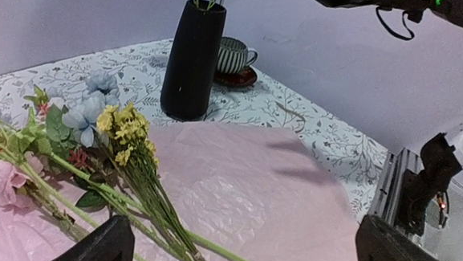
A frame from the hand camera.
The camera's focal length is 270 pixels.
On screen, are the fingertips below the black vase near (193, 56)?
yes

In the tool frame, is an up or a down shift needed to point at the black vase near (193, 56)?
down

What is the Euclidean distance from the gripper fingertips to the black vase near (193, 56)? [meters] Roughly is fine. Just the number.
0.38

